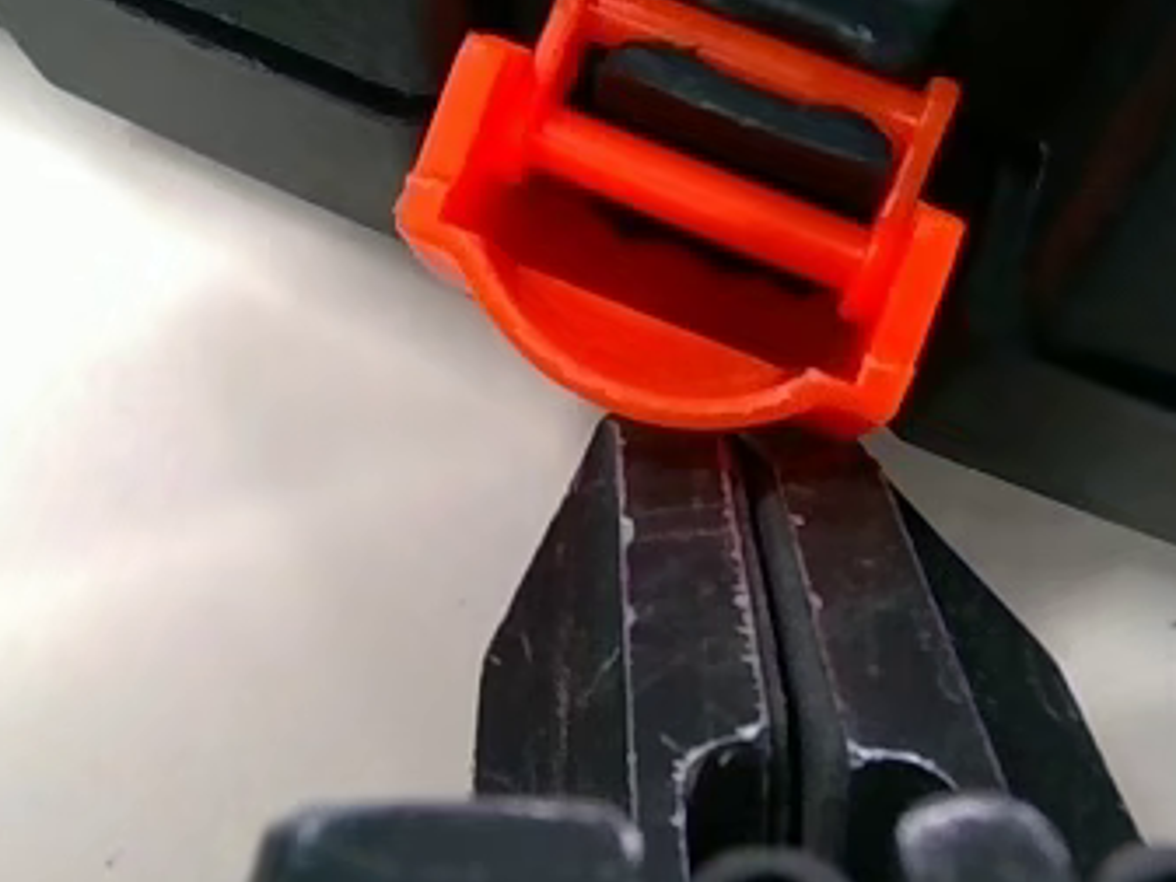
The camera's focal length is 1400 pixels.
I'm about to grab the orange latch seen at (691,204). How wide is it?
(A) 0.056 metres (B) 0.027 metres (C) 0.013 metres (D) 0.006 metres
B
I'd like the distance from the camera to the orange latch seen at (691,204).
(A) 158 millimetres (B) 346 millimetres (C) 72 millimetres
C
